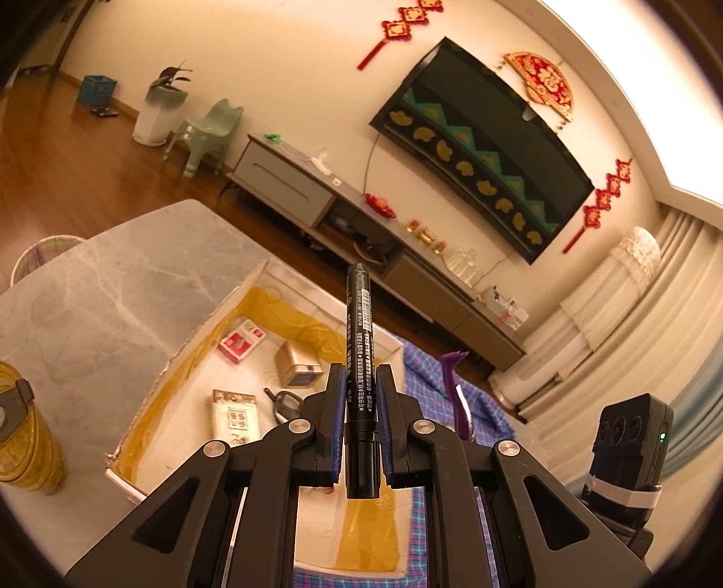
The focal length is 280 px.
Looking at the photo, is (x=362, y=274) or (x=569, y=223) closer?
(x=362, y=274)

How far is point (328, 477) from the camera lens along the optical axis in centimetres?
6.4

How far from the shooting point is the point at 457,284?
5.263ft

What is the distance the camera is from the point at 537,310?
197.0 centimetres

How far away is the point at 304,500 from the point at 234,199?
1844 millimetres

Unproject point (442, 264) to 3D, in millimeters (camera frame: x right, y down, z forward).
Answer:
(539, -227, 1718)

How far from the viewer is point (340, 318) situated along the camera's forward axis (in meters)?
0.38

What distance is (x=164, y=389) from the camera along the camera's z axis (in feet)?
0.56

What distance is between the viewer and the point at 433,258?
168.3 cm

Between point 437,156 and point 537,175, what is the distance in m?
0.69

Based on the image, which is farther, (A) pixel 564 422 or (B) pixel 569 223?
(B) pixel 569 223

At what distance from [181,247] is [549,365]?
2.22 meters

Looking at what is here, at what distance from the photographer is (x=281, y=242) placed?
1.64m

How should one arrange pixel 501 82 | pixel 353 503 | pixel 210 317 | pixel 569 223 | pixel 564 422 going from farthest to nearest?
pixel 569 223 → pixel 564 422 → pixel 501 82 → pixel 353 503 → pixel 210 317

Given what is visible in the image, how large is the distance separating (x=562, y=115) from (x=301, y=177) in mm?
1852

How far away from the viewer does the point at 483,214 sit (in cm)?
161.2

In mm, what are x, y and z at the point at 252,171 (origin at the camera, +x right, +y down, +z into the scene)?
(-633, -773, 1468)

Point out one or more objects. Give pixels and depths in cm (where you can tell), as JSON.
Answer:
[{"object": "grey marble table", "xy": [91, 294]}, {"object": "black marker", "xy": [358, 335], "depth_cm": 13.6}, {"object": "yellow bottle", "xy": [27, 434]}, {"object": "white foam box", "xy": [213, 317], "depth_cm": 22.4}]
